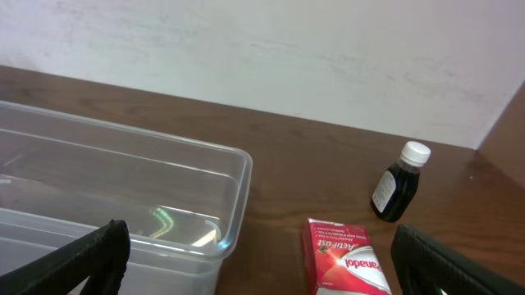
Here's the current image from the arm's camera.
Hit the red ActiFast box at (343, 269) from its left side, as seen in the image: would it move toward the picture's middle?
A. yes
B. no
Answer: B
If the robot grabbed at the view's centre and missed the red ActiFast box at (343, 269), on which side of the red ActiFast box at (343, 269) did that attempt land, right or left?
A. left
B. right
Answer: A
Which side edge, left or right, could the white cap at (416, 152) reach with the shorter sideways trip?
A. left
B. right
Answer: B
Suppose the gripper grabbed at its current spot and missed the white cap at (416, 152); from the camera's view, was the miss to the right or left of the white cap at (416, 152)?
A. left
B. right
Answer: A
